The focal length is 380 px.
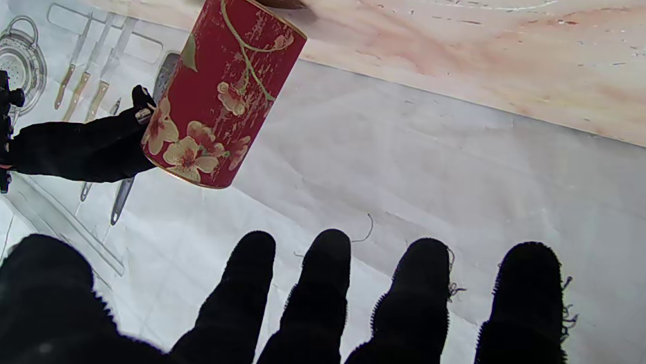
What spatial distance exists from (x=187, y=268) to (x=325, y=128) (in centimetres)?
33.3

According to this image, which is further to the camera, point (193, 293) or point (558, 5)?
point (193, 293)

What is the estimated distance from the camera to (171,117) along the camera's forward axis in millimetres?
308

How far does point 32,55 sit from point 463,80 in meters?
1.01

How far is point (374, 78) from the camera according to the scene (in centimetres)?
55.0

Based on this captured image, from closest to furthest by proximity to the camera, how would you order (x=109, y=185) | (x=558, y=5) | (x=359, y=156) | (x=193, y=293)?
1. (x=558, y=5)
2. (x=359, y=156)
3. (x=193, y=293)
4. (x=109, y=185)

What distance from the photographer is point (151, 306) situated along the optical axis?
2.135 feet

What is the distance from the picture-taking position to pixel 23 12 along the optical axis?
2.879 ft

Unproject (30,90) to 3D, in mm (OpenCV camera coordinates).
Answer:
(-725, -225, 862)

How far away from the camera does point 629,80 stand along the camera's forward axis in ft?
0.90

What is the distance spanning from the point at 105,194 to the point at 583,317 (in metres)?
0.79

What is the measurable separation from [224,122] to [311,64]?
30.8cm

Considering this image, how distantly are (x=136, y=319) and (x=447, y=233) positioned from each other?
54.6 cm

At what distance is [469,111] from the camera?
0.50 meters

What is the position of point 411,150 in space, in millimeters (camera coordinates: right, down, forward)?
(117, -43, 518)

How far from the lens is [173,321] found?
0.63m

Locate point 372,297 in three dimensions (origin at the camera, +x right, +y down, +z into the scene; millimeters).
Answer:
(62, 150, 510)

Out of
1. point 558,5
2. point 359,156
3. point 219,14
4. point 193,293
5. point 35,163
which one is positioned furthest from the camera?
point 193,293

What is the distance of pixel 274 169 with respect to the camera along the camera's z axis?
0.59 m

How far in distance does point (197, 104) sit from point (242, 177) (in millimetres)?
309

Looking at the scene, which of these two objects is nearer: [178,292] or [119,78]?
[178,292]

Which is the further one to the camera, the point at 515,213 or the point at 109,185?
the point at 109,185

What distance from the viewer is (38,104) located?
84.9 centimetres
